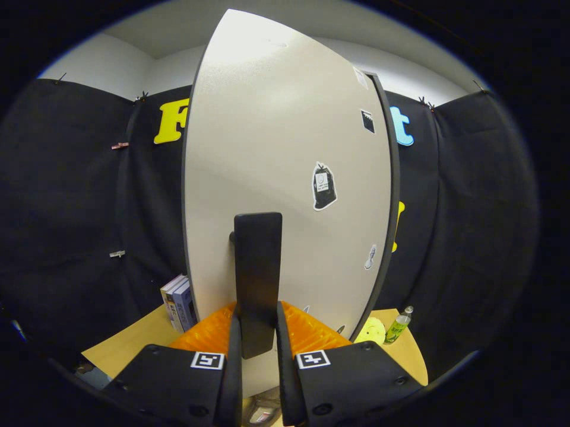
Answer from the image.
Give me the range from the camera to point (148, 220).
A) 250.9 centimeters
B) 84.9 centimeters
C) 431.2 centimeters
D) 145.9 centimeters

B)

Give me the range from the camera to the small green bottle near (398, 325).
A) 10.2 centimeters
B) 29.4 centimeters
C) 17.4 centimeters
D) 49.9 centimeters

D)

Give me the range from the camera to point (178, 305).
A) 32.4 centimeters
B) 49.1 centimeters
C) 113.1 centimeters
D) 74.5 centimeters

B)

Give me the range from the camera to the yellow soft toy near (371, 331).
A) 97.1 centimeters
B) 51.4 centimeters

B)

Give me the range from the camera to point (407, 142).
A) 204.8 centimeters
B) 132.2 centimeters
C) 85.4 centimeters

C)

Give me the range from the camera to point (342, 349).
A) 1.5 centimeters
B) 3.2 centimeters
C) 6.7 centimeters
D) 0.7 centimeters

C)

